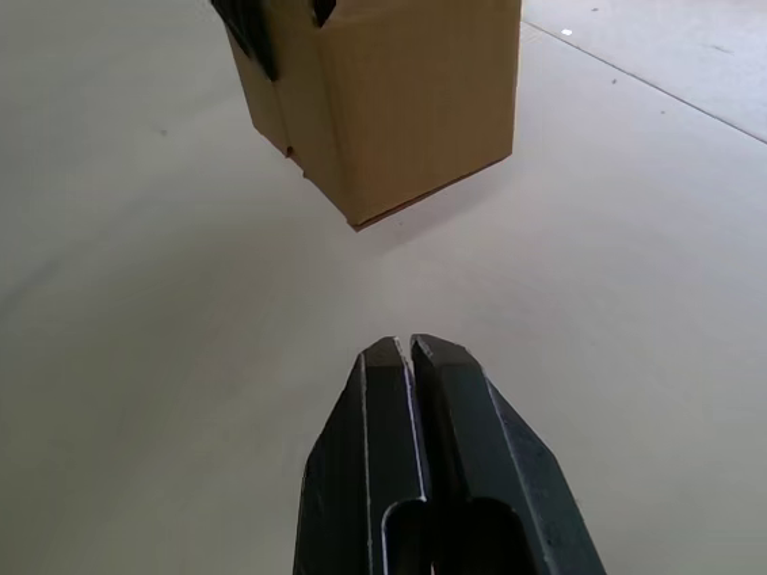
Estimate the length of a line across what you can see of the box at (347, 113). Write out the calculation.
Physical size ~ 12.4 cm
Opposite edges: (251, 113), (514, 113)
Apparent size = 514 - 251 = 263 px
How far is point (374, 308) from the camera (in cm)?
20.4
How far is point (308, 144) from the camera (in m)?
0.223
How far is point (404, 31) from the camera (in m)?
0.178
